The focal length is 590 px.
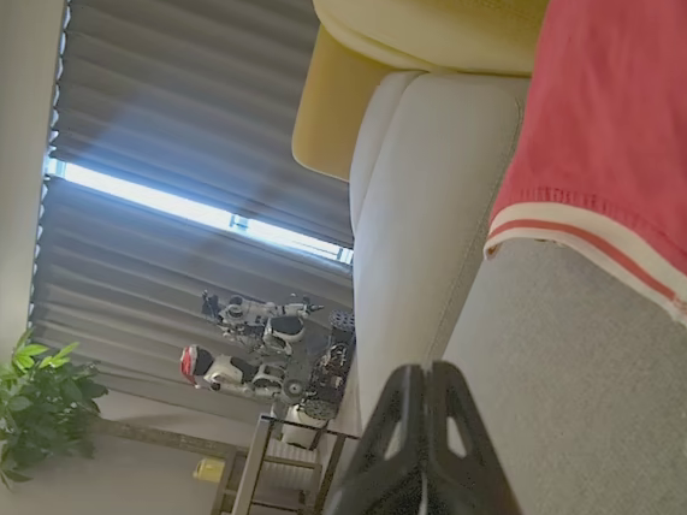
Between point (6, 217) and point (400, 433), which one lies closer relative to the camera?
point (400, 433)

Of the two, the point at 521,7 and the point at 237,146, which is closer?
the point at 521,7

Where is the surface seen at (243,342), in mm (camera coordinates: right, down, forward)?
(-647, 560, 3954)

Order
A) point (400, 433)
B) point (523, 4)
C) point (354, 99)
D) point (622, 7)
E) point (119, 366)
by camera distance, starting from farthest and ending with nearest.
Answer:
point (119, 366)
point (354, 99)
point (523, 4)
point (622, 7)
point (400, 433)

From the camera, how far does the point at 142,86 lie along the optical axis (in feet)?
12.568

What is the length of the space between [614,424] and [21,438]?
12.316ft

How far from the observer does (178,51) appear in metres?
3.782

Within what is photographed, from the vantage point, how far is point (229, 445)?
374.8cm

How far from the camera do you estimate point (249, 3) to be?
12.203 feet

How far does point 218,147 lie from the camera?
12.912 feet

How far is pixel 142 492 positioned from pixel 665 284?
12.115 ft

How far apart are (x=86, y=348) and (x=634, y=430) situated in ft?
14.755

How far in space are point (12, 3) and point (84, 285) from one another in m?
1.658

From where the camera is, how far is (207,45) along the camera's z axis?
377.8 cm

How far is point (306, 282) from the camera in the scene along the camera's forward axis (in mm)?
4166

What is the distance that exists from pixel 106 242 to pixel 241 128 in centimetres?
115.3

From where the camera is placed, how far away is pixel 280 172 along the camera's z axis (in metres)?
3.978

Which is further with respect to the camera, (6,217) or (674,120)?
(6,217)

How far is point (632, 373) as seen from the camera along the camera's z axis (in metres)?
0.211

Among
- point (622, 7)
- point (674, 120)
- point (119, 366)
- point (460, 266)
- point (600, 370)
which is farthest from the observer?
point (119, 366)

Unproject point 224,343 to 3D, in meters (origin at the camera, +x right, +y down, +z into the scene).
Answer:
(-0.819, 0.604, 4.211)

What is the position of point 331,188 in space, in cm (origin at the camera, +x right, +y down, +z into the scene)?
(-6.8, -44.3, 400.0)

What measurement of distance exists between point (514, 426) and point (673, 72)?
0.193 m
